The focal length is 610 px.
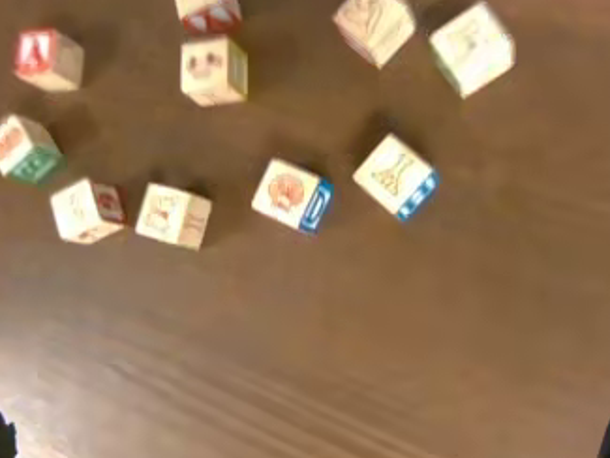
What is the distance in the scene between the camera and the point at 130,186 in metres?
0.418

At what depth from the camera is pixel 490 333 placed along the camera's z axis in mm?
330

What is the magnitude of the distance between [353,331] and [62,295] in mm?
208

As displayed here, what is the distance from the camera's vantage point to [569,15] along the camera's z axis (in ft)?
1.124

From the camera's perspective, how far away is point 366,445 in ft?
1.120

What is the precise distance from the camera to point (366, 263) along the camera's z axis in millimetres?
358

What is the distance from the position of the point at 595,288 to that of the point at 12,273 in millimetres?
384

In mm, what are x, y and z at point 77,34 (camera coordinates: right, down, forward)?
(-172, -147, 456)

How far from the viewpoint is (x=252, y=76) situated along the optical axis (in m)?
0.402

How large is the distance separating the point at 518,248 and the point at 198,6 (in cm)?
24.5

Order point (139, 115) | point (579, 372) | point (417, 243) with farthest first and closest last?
point (139, 115) > point (417, 243) > point (579, 372)

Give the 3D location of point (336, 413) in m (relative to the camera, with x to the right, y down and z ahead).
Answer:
(0.018, 0.105, 0.350)

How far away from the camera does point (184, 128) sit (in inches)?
16.22

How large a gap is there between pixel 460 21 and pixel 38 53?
0.287m

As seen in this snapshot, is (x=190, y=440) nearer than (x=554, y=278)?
No

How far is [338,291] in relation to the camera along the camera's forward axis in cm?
36.0

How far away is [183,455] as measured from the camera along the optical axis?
375 millimetres

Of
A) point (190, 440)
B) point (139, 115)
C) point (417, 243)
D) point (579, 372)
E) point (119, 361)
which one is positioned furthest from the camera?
point (139, 115)

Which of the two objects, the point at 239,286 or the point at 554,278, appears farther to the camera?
the point at 239,286

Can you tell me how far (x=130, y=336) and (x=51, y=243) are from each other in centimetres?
9.6

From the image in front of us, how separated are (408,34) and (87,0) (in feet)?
0.830

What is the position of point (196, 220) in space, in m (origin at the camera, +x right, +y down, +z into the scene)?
(-0.067, -0.005, 0.377)
